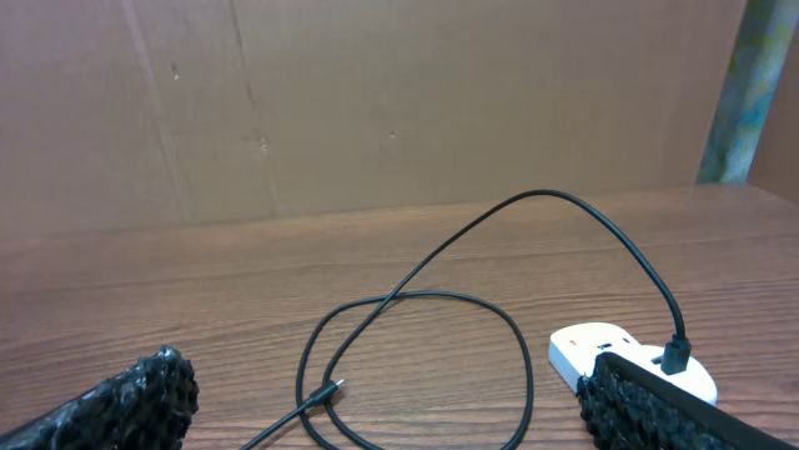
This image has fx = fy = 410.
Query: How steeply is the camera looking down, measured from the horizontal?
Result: 26 deg.
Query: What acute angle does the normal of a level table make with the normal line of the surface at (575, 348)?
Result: 6 deg.
